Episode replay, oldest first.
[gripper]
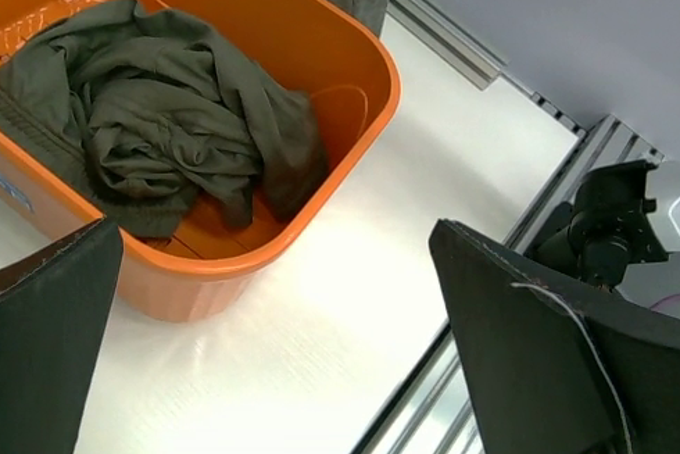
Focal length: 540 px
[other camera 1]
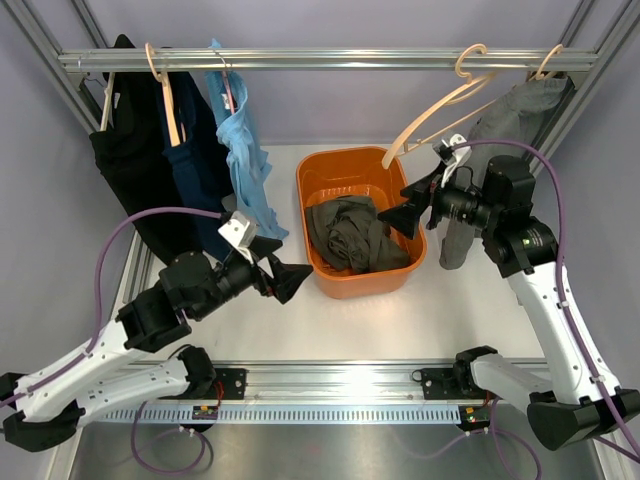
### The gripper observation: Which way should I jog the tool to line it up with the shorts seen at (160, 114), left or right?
Left

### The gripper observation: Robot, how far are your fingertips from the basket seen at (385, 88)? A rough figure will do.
About 30 cm

